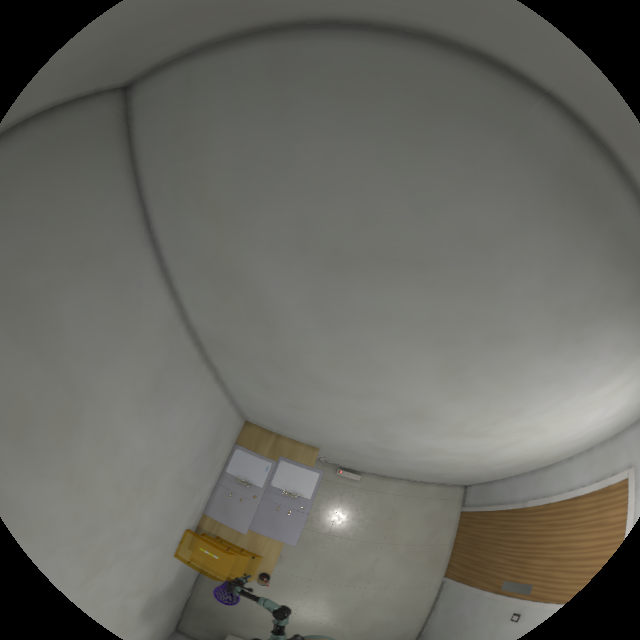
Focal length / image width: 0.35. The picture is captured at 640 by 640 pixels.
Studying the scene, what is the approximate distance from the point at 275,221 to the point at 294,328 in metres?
0.257

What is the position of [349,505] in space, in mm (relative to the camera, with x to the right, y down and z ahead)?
(305, 1915, 1776)

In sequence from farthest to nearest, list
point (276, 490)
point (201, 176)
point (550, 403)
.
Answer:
point (276, 490), point (550, 403), point (201, 176)

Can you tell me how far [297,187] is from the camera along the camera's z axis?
0.920ft

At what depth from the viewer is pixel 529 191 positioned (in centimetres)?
16.5

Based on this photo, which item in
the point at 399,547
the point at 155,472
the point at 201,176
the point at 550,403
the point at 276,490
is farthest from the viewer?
the point at 399,547

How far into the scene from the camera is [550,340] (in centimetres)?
29.2

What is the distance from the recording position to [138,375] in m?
0.503

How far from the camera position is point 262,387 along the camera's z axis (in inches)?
34.83

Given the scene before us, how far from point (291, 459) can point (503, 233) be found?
5.733 ft

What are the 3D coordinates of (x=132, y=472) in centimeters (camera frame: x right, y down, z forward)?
(-65.5, 53.3, 46.5)

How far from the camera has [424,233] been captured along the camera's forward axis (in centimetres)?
27.3

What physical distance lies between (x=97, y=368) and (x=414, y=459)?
1.576m

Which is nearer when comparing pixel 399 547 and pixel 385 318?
pixel 385 318

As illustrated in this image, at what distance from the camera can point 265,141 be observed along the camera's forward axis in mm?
237

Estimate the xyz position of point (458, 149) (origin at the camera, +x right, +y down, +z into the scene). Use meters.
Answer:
(0.162, -0.199, 0.176)

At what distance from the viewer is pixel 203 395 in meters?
0.916

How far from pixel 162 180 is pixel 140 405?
0.637 meters

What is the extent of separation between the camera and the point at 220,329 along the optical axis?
643 mm

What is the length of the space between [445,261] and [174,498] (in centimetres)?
142.3

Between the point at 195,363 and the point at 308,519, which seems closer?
the point at 195,363

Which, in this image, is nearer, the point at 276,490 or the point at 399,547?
the point at 276,490

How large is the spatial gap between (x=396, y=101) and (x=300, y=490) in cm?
187.0
